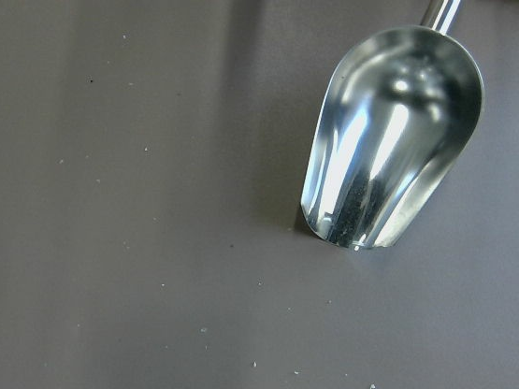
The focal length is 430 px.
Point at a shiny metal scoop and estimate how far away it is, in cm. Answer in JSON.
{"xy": [401, 108], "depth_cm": 29.3}
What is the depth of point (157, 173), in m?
0.321
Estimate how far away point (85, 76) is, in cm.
33.4
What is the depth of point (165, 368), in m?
0.304
